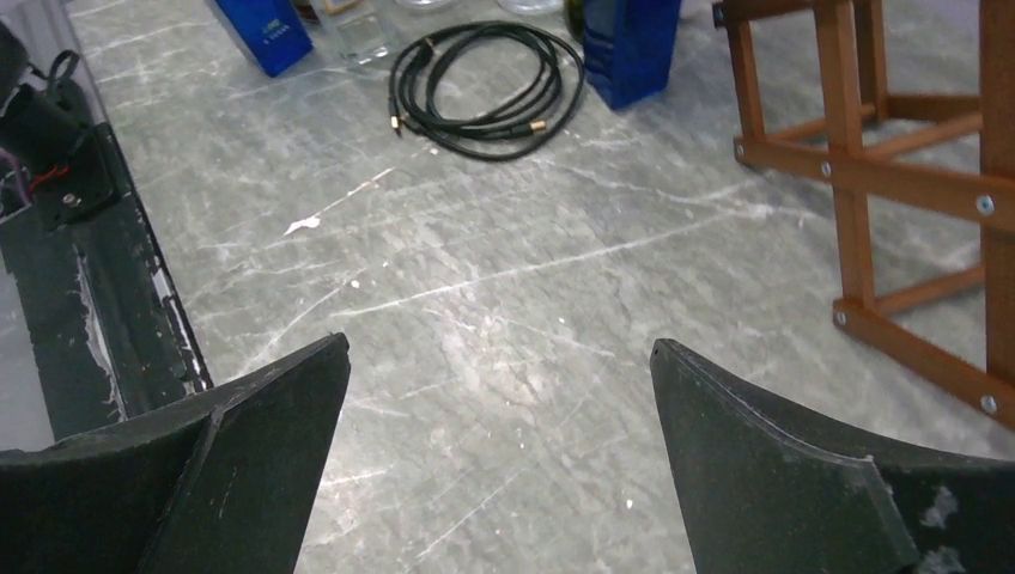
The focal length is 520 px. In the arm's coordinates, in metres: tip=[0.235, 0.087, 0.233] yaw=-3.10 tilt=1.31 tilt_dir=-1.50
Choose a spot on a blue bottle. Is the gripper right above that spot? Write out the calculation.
Blue bottle: at (628, 38)
Spot straight below the gripper: (547, 454)
Error right in the picture ≈ 0.076 m
Error up in the picture ≈ 0.310 m
Picture right, in the arm's axes = (cos(yaw), sin(yaw)) = (cos(-3.10), sin(-3.10)) = (-0.999, -0.042)
Picture up, in the arm's axes = (-sin(yaw), cos(yaw)) = (0.042, -0.999)
Move = error right × picture right + error up × picture up = 0.076 × (-0.999, -0.042) + 0.310 × (0.042, -0.999) = (-0.063, -0.313) m
Target = tip + move = (0.235, 0.087) + (-0.063, -0.313) = (0.172, -0.226) m
Distance to move = √((-0.063)² + (-0.313)²) = 0.319 m
Lined up (within 0.02 m)? 0.319 ≥ 0.02, so no
